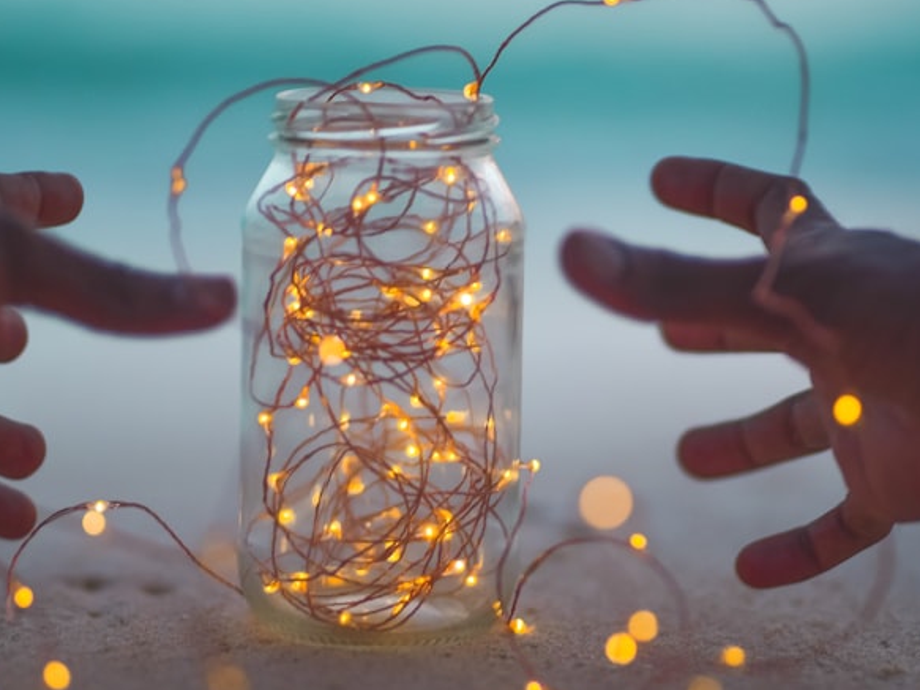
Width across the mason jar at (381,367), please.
Around 3.3 in.
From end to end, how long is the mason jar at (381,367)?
Around 6.6 in.
